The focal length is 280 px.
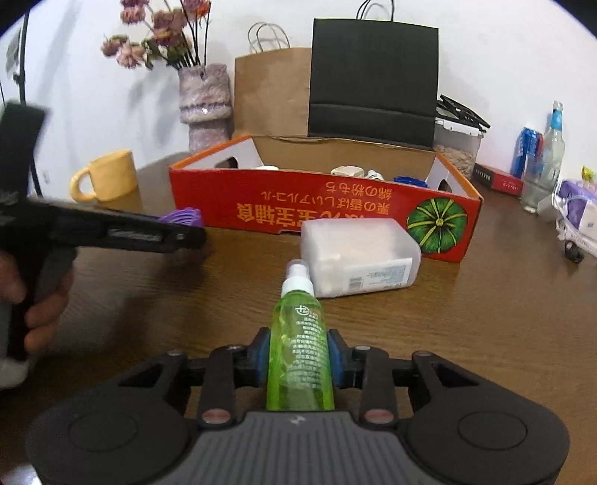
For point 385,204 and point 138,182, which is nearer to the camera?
point 385,204

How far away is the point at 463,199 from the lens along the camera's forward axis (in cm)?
20.9

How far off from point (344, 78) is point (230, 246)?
1.377 feet

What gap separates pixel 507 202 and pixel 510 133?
0.223m

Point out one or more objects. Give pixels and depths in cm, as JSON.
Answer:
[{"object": "yellow mug", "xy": [108, 179], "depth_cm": 39.6}, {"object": "vase", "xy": [205, 101], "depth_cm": 53.6}]

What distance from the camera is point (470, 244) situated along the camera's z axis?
0.925 feet

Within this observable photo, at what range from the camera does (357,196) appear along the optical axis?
0.238 meters

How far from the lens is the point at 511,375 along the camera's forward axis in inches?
5.55

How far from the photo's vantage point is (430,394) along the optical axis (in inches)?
2.47

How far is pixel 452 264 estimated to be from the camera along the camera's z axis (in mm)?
247

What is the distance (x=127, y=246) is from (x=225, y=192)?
0.481 feet

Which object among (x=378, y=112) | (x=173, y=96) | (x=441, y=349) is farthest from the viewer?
(x=173, y=96)

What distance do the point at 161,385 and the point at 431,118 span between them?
1.871 ft

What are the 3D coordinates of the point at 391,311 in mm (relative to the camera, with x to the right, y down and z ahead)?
(68, 31, 199)

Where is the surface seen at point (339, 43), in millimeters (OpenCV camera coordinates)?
(78, -439, 404)

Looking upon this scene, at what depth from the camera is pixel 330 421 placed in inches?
2.16

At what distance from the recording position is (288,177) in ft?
0.801

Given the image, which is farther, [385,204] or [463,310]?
[385,204]
